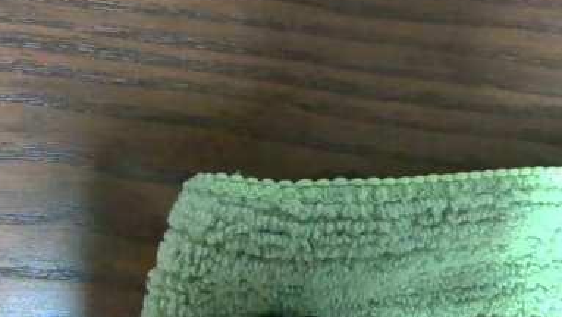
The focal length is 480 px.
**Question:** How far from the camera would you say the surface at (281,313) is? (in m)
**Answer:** approx. 0.093 m

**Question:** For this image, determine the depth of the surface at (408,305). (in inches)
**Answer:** approx. 3.8 in

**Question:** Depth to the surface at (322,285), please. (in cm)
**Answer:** approx. 9.3 cm

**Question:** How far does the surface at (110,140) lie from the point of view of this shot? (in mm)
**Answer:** approx. 92 mm

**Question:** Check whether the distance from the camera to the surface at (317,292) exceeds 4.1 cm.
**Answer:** yes

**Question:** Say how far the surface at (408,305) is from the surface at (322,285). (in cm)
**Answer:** approx. 1.9 cm

